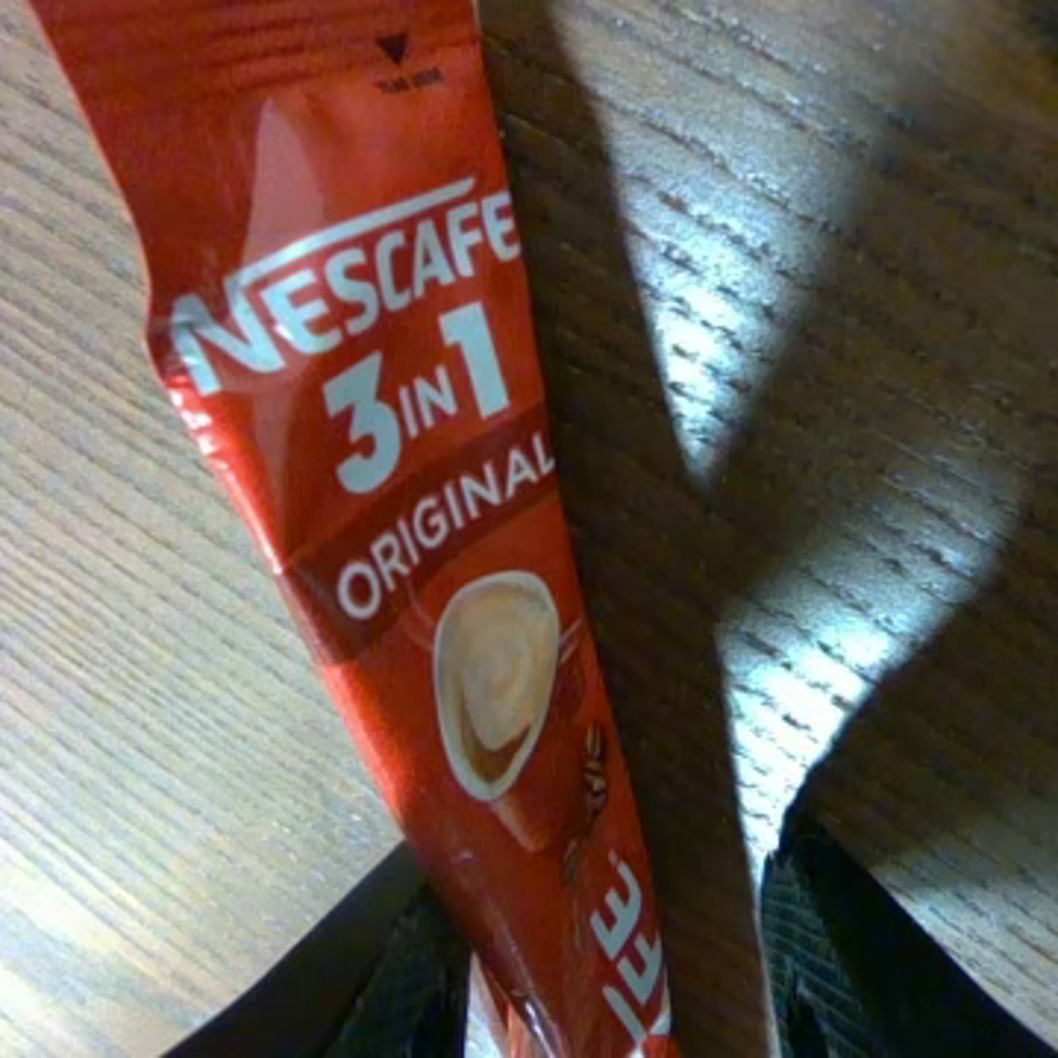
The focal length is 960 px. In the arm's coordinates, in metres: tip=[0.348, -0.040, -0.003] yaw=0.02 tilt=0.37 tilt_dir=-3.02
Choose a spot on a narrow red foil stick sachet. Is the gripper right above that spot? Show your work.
Narrow red foil stick sachet: pixel (289, 113)
Spot straight below the gripper: (603, 867)
Offset right in the picture ≈ -0.021 m
Offset up in the picture ≈ 0.069 m
Picture right, in the arm's axes = (cos(yaw), sin(yaw)) = (cos(0.02), sin(0.02)) = (1.000, 0.020)
Picture up, in the arm's axes = (-sin(yaw), cos(yaw)) = (-0.020, 1.000)
Move = offset right × picture right + offset up × picture up = -0.021 × (1.000, 0.020) + 0.069 × (-0.020, 1.000) = (-0.022, 0.069) m
Target = tip + move = (0.348, -0.040) + (-0.022, 0.069) = (0.326, 0.029) m
Length of the move = √((-0.022)² + 0.069²) = 0.072 m
Lined up (within 0.02 m)? 0.072 ≥ 0.02, so no
